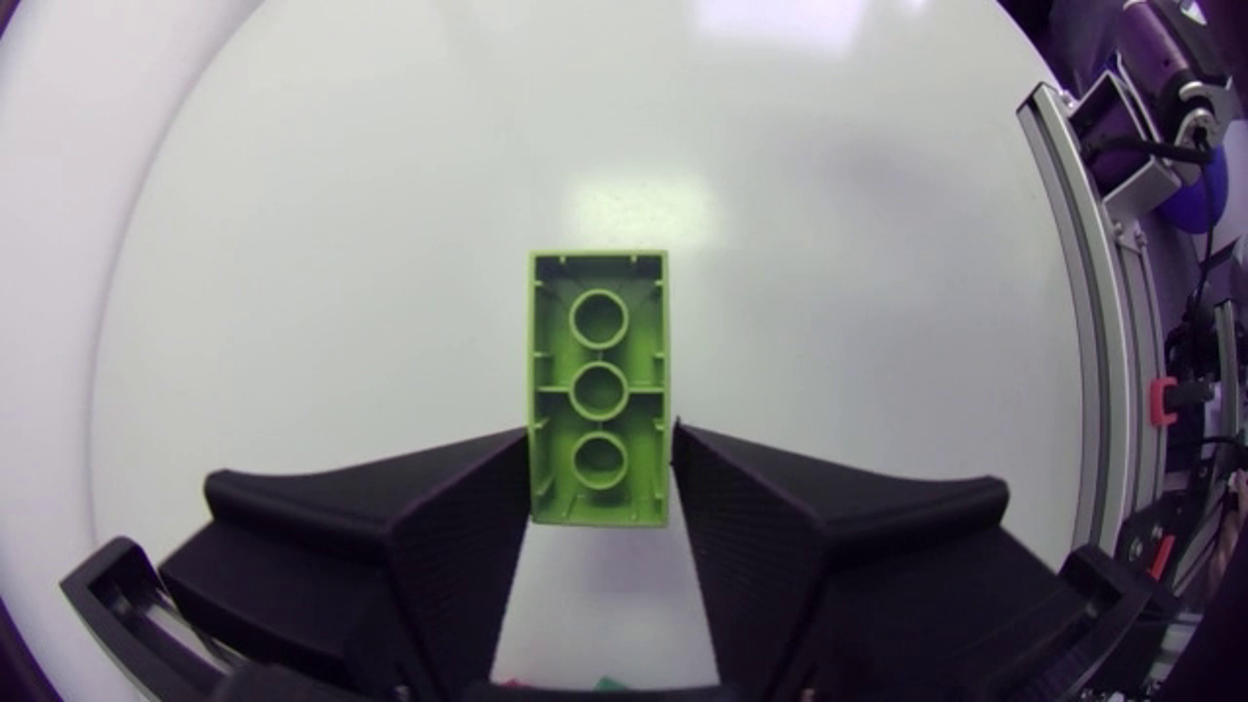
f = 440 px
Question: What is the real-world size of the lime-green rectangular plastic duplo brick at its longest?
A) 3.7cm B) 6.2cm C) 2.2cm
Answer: B) 6.2cm

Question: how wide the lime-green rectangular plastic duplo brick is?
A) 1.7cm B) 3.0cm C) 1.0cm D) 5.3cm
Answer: B) 3.0cm

